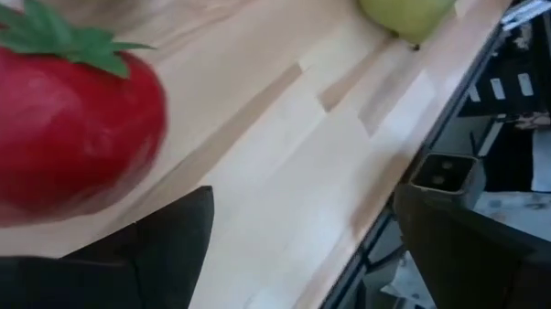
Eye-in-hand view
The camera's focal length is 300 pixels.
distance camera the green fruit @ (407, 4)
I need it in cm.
I'd say 21.4 cm.
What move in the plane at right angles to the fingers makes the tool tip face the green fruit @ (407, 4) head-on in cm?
Needs 8.4 cm to the right and 8.1 cm up to point at the green fruit @ (407, 4).
